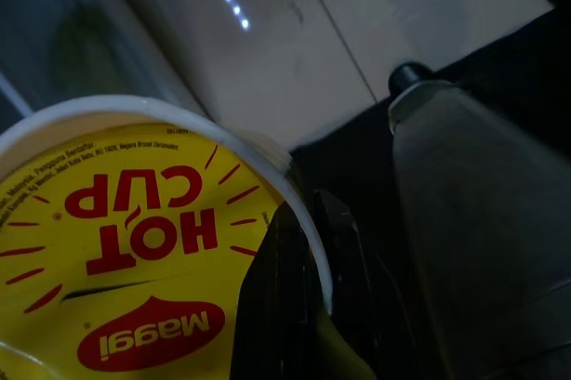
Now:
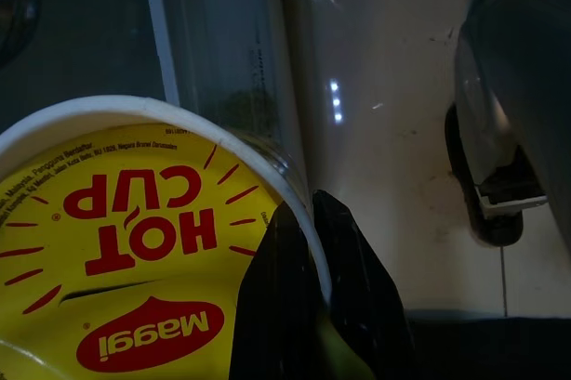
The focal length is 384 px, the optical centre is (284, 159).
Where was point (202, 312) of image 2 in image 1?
moved
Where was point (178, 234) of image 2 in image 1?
moved
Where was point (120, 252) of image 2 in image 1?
moved
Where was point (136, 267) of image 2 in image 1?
moved
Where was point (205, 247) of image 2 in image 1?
moved
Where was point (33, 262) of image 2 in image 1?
on the gripper
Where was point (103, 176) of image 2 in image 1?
on the gripper
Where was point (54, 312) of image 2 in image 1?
moved
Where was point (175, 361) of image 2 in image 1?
moved
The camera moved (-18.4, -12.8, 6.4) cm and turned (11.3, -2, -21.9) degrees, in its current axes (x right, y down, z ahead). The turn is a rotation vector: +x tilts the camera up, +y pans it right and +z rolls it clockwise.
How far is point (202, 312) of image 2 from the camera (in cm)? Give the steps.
In image 1: it moved, so can't triangulate
Depth ≈ 10.8 cm
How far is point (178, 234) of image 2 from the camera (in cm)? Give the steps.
In image 1: it moved, so can't triangulate
Depth ≈ 10.5 cm
